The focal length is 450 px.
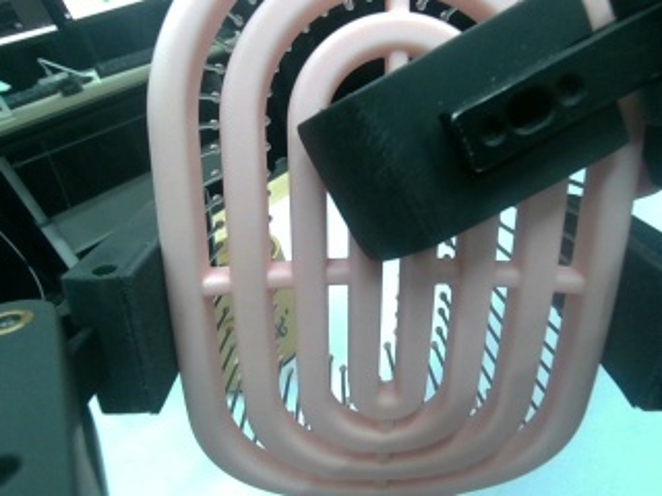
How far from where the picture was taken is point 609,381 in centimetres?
23.8

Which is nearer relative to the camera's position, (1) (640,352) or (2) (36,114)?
(1) (640,352)

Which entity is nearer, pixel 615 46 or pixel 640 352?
pixel 615 46

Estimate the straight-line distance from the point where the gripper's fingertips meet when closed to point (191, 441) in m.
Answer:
0.236

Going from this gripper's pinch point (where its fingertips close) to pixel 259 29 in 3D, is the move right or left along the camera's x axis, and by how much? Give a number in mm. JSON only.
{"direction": "left", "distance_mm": 22}

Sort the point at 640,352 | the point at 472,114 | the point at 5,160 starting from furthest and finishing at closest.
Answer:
the point at 5,160 → the point at 640,352 → the point at 472,114

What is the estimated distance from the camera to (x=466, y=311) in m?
0.076

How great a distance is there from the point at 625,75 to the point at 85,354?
8.4cm

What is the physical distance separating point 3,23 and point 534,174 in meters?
1.682

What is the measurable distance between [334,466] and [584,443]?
187 millimetres

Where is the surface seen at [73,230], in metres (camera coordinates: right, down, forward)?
(-0.893, -0.061, 1.614)

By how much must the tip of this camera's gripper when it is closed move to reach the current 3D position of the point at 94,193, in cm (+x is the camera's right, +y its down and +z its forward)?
(-85.2, -19.1, 154.3)

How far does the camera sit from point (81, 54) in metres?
1.567

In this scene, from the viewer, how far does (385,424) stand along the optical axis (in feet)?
0.279

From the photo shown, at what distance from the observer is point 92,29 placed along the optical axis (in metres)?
1.570

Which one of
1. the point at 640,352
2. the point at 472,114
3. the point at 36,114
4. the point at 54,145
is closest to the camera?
the point at 472,114

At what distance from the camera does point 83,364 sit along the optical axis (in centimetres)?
7.1

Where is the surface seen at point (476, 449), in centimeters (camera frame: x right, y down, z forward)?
(2.8, 3.9, 8.5)

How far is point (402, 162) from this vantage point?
5.4 centimetres

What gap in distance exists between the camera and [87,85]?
1.287 m

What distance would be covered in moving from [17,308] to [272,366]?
4.2 cm

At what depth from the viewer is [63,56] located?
1.532 metres

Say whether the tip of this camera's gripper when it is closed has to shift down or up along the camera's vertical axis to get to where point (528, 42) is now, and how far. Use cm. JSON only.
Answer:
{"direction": "up", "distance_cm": 2.0}

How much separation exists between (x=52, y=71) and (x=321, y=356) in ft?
5.834

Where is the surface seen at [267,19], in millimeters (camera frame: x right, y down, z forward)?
(-9, -35, 68)

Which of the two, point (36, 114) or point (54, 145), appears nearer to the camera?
point (36, 114)

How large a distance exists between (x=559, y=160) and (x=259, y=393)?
64mm
